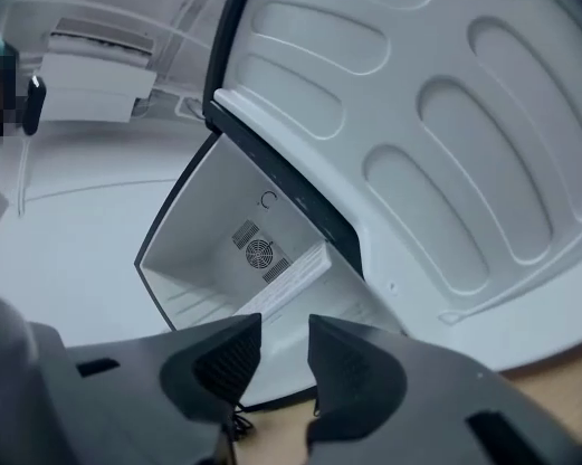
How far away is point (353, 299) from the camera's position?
1.021ft

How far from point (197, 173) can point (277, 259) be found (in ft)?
0.730

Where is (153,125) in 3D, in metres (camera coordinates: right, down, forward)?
(-1.645, -1.305, 1.472)

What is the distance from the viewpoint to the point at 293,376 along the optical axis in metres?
0.302

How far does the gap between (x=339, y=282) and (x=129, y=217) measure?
1173 millimetres

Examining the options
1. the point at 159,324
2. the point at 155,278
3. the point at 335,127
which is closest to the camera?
the point at 335,127

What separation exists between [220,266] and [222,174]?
227 mm

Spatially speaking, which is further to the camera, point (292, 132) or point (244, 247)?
point (244, 247)

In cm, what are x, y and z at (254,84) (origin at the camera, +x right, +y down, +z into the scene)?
(-3.5, -14.6, 13.2)

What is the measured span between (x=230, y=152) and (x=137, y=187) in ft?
4.019

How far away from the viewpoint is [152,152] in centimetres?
122.1

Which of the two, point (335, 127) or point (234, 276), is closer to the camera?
point (335, 127)

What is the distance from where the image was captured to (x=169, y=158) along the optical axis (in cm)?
134.1

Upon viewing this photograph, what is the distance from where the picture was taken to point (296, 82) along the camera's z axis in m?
0.112

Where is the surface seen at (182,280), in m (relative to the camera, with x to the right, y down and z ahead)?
(-0.268, 0.118, 0.362)

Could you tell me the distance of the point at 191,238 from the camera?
0.330m

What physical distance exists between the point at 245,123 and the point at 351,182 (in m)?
0.130

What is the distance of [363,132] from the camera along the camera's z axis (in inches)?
4.02

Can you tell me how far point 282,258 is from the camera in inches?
13.58

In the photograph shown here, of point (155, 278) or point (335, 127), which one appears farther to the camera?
point (155, 278)

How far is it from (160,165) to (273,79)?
1.635 meters

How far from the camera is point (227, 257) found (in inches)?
15.01

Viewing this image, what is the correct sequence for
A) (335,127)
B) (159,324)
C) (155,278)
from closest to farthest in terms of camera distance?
1. (335,127)
2. (155,278)
3. (159,324)
